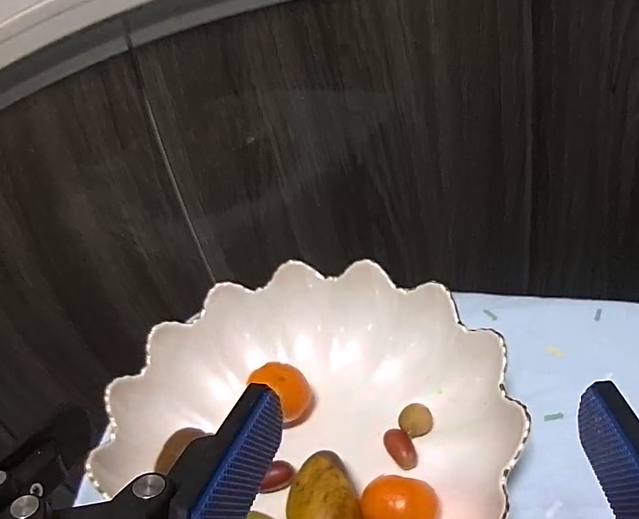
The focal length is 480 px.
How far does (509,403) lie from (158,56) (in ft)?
1.341

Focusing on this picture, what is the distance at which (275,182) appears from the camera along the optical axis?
50.8 centimetres

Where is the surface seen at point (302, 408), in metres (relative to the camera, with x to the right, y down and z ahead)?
(-0.015, 0.105, 0.330)

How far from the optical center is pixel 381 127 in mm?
509

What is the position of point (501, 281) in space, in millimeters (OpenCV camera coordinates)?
(281, 34, 700)

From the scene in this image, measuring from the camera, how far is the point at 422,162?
1.802ft

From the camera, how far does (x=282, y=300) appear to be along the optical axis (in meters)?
0.384

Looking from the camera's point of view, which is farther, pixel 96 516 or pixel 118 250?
pixel 118 250

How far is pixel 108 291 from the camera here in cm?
50.9

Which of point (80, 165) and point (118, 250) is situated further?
point (118, 250)

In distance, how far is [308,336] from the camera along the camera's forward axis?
381mm

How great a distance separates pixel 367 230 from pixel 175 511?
1.685 ft

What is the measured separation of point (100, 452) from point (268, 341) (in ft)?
0.536

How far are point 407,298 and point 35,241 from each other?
394 mm

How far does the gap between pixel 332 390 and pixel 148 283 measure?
0.887ft

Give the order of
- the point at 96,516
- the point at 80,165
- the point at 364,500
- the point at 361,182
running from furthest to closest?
the point at 361,182, the point at 80,165, the point at 364,500, the point at 96,516

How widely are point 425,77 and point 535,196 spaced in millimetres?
252

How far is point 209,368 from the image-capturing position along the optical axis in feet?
1.219

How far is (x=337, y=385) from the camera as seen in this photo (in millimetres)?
363

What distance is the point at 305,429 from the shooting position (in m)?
0.340

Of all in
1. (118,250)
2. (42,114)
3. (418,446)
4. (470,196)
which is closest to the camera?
(418,446)

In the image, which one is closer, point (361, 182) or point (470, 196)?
point (361, 182)

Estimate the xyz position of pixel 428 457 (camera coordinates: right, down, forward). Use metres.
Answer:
(0.068, 0.133, 0.292)
